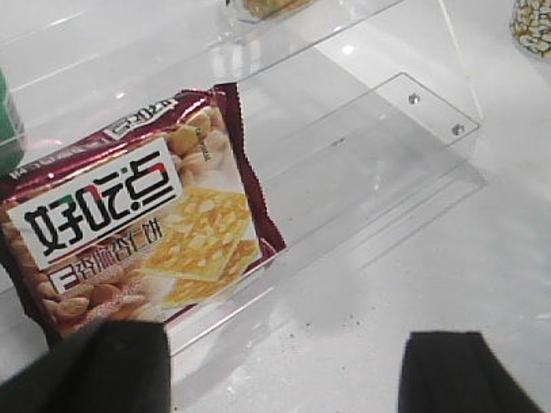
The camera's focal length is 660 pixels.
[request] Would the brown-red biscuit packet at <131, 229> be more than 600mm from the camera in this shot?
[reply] No
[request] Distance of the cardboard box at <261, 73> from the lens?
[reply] I can't tell, because I don't see any cardboard box.
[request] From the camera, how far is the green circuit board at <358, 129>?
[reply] No green circuit board in view, so I can't say.
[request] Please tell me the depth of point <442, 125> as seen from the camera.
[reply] About 503mm
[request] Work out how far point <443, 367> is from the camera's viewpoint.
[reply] About 99mm
